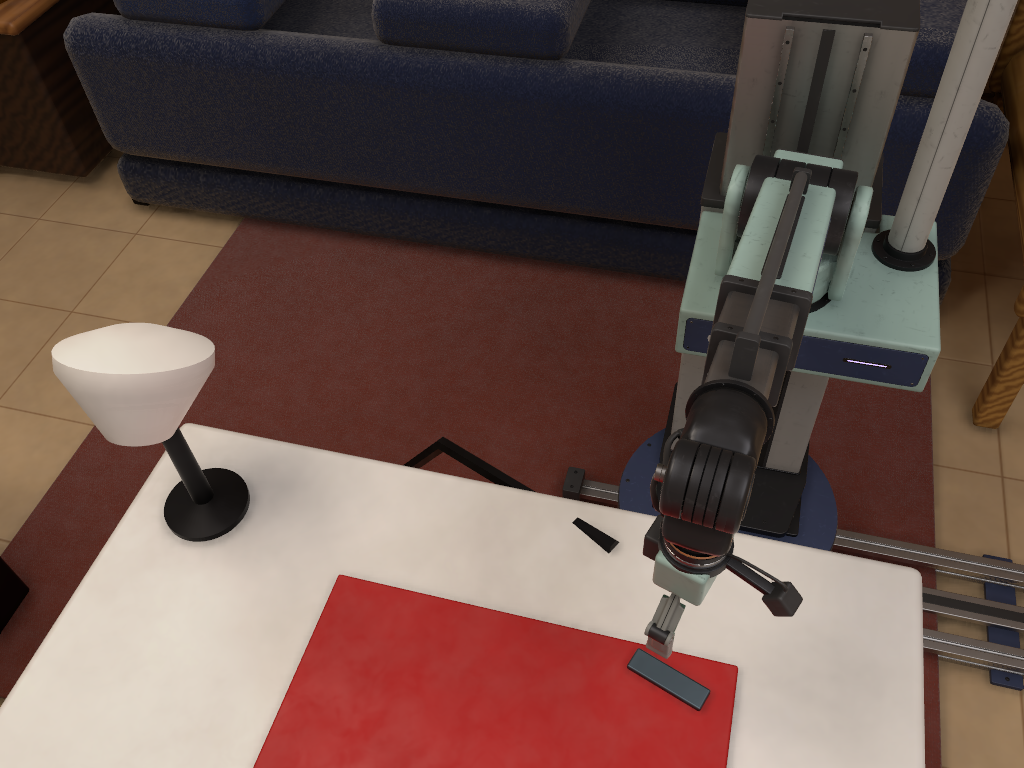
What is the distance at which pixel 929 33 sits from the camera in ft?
6.703

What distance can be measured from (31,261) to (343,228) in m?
0.977

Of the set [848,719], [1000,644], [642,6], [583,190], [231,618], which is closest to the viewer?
[848,719]

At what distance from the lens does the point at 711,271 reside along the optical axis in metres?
1.346

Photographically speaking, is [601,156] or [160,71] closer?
[601,156]

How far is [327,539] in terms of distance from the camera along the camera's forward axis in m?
1.274

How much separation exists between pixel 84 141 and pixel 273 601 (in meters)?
2.316

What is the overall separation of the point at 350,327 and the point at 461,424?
481 millimetres

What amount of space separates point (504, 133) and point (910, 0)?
1.288 metres

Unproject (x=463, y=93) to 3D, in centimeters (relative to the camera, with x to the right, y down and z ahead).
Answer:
(-12.3, -73.5, 231.6)

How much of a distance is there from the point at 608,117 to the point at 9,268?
6.204 feet

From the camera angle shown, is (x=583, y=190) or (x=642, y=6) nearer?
(x=583, y=190)

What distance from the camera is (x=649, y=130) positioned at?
224.7 centimetres

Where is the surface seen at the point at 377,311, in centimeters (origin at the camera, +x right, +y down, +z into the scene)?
(-38.0, -20.5, 258.4)

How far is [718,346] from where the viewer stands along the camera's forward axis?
917 mm

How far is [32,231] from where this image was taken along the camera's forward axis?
115.26 inches

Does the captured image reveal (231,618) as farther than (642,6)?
No

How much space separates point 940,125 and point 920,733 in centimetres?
74.9

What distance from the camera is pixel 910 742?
105.6 cm

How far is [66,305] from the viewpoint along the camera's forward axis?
268.9cm

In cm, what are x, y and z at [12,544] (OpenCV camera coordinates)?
(-116.2, 37.3, 212.9)

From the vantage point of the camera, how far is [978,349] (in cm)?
240.4

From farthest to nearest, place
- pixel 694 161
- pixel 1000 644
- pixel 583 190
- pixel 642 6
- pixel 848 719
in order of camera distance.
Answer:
pixel 642 6
pixel 583 190
pixel 694 161
pixel 1000 644
pixel 848 719
